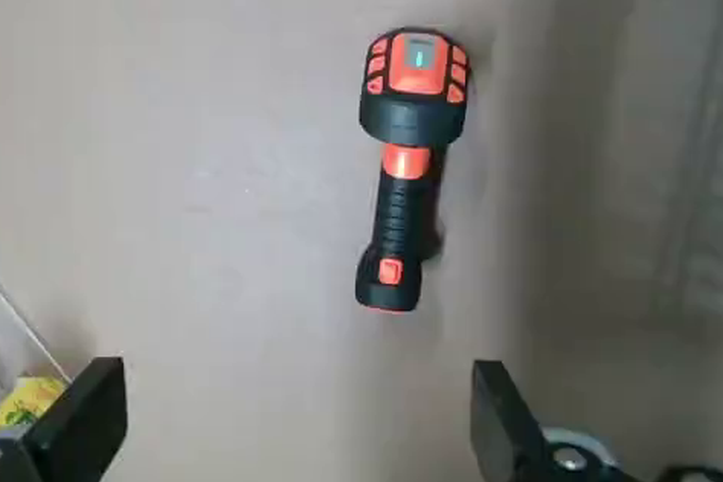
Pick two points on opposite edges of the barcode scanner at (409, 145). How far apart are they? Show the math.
Actual size ~ 20.3 cm
Edge pixels: (394, 312), (420, 28)
Size in pixels = sqrt((420 - 394)**2 + (312 - 28)**2) = 285 px
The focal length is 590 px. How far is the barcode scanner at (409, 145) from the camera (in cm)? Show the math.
Depth = focal length * actual size / size in pixels = 590 * 20.3 / 285 = 42.0 cm
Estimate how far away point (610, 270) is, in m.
0.467
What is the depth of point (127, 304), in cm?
53.8
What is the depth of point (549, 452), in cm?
11.0
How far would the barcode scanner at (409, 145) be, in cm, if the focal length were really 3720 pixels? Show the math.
Depth = focal length * actual size / size in pixels = 3720 * 20.3 / 285 = 265.0 cm
